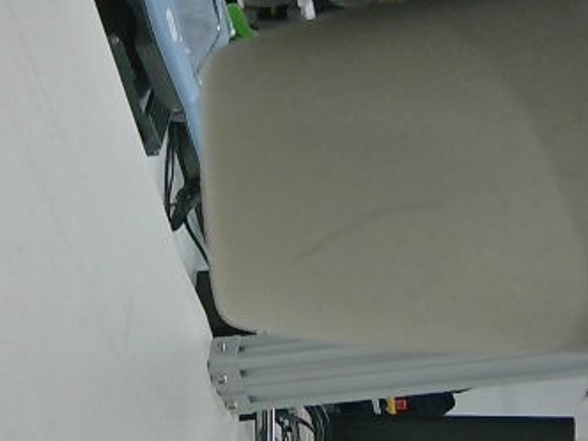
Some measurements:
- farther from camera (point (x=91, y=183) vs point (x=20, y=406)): point (x=91, y=183)
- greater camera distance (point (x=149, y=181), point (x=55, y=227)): point (x=149, y=181)
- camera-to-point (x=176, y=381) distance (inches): 24
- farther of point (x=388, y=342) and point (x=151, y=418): point (x=151, y=418)
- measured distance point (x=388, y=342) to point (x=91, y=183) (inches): 16
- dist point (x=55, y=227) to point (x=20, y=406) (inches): 4
